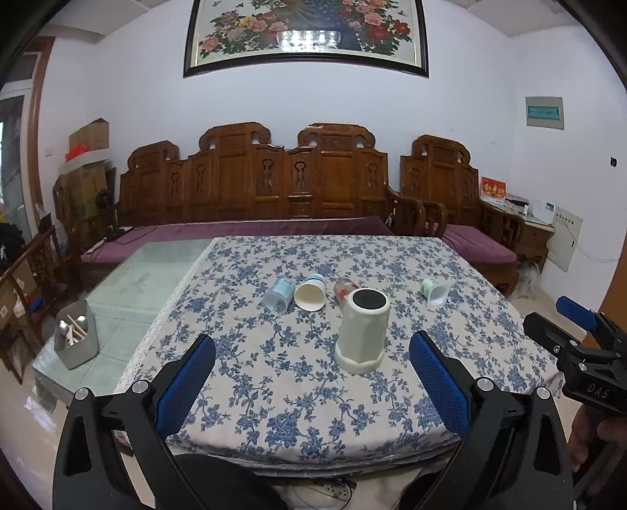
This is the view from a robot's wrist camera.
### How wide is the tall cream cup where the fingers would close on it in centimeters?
7.4

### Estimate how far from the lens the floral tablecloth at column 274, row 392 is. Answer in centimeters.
35.6

